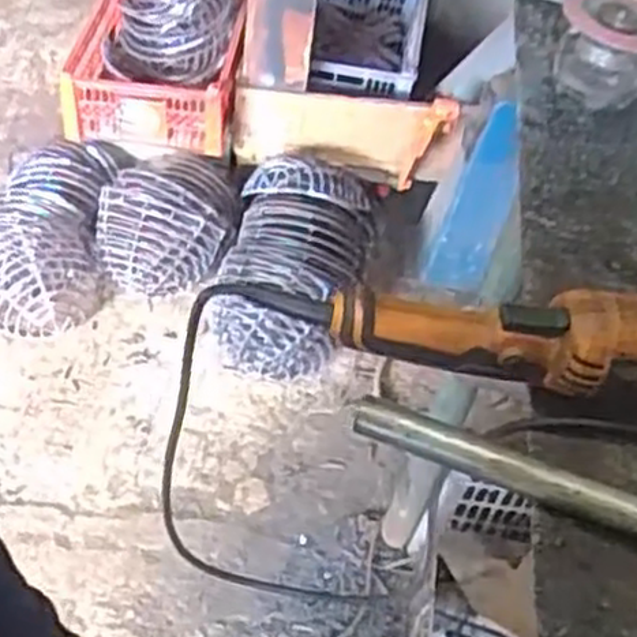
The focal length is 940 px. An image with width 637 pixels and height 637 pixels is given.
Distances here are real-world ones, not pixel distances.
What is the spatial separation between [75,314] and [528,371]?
4.070ft

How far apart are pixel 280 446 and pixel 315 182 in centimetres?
50.2

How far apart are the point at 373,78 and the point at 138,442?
828 millimetres

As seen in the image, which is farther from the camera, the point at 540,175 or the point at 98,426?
the point at 98,426

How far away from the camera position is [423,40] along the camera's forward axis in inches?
84.79

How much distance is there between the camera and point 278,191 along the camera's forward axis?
1747 mm

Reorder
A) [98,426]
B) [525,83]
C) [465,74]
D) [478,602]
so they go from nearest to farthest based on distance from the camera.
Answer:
[525,83] < [478,602] < [98,426] < [465,74]

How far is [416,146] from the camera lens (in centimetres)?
175.4

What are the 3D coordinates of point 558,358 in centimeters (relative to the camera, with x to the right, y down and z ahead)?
(13.2, 2.1, 53.1)

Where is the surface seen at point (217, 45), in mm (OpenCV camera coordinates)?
(-197, -532, 1800)

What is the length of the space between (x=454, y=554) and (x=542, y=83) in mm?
759

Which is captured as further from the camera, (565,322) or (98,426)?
(98,426)

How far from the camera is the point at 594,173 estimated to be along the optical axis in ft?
2.375

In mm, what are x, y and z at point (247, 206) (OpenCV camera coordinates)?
(-134, -211, 1753)

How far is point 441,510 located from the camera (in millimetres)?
1382

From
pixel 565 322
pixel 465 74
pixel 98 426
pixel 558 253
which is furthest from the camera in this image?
pixel 465 74

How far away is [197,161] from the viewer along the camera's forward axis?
1801mm

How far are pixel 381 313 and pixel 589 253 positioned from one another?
21.7 cm

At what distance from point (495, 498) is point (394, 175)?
2.428ft

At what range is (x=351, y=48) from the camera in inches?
84.79

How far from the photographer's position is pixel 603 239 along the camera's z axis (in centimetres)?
67.8

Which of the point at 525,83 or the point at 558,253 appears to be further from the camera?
the point at 525,83

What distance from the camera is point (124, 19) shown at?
6.130 feet
